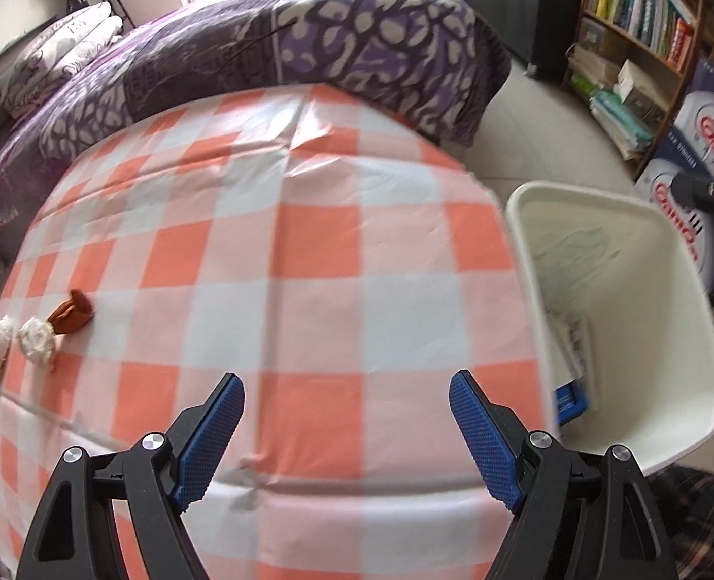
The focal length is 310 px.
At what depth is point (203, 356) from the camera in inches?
6.52

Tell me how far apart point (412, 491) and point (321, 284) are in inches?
4.83

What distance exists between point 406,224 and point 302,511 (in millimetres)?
177

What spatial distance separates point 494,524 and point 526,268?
0.147m

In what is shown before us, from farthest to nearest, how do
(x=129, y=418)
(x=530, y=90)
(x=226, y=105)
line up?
(x=530, y=90), (x=226, y=105), (x=129, y=418)

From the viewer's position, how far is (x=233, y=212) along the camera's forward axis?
0.210 m

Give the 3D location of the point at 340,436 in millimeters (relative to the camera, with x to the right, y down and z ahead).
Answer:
(-8, 72, 142)

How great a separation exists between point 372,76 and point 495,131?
45.6 centimetres

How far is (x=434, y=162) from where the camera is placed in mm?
250

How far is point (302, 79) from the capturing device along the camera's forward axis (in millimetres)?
338

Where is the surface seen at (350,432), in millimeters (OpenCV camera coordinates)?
(-3, 70, 143)

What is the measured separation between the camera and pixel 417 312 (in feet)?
0.552

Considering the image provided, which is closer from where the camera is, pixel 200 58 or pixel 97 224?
pixel 97 224

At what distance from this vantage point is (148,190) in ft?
0.769

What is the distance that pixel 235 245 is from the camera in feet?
0.647

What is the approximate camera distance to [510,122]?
0.663 m

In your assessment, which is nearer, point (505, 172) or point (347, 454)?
point (347, 454)

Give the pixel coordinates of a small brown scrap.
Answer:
(70, 312)
